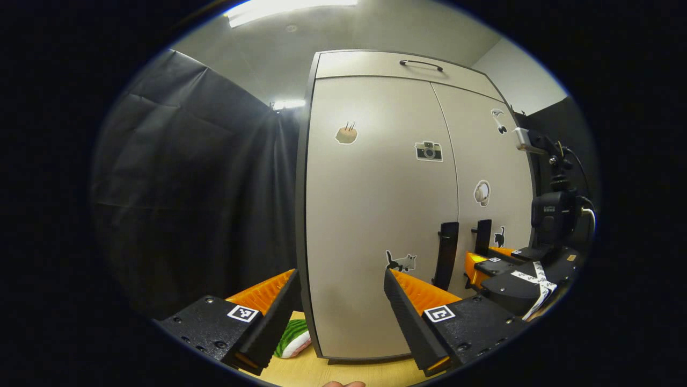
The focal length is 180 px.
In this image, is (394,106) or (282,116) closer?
(394,106)

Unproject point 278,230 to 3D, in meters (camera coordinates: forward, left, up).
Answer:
(0.711, 0.285, -0.173)

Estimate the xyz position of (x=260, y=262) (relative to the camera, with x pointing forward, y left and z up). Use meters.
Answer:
(0.628, 0.357, -0.320)

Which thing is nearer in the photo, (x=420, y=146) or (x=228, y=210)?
(x=420, y=146)

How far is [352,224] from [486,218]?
23.7 centimetres

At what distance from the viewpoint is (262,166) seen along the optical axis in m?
0.704

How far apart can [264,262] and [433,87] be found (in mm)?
871

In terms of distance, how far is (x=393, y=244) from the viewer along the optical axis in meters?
0.237

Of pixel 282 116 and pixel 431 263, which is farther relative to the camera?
pixel 282 116

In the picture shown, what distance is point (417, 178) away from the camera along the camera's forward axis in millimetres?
238

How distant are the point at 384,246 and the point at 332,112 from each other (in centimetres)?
25.7

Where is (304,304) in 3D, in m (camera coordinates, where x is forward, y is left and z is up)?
(0.245, 0.069, -0.219)

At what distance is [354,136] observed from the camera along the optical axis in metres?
0.250

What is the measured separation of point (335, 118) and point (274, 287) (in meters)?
0.270

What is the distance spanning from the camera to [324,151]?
25.1 centimetres

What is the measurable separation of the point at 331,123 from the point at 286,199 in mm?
549

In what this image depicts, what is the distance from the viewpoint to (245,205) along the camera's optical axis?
621mm

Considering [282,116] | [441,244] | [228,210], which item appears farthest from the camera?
[282,116]

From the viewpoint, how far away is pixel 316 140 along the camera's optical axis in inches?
9.98

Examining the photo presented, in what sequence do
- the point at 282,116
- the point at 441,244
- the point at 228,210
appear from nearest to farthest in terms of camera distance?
the point at 441,244 → the point at 228,210 → the point at 282,116

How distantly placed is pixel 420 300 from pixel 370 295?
190 mm

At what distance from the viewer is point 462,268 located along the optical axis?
0.218 m

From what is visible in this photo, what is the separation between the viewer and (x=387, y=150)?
0.801 ft
